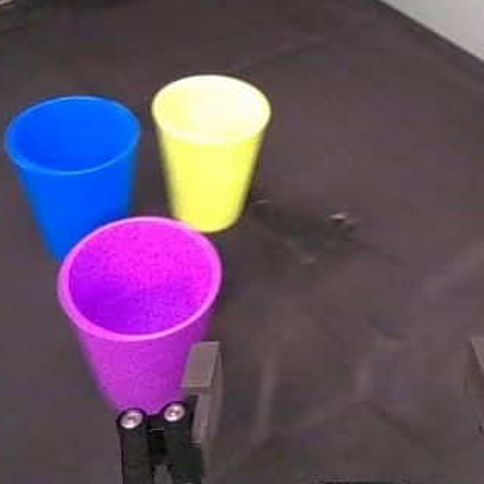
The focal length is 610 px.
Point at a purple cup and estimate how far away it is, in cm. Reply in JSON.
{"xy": [142, 301], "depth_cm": 30.5}
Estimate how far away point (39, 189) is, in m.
0.300
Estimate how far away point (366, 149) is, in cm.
47.1
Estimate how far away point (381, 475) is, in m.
0.286
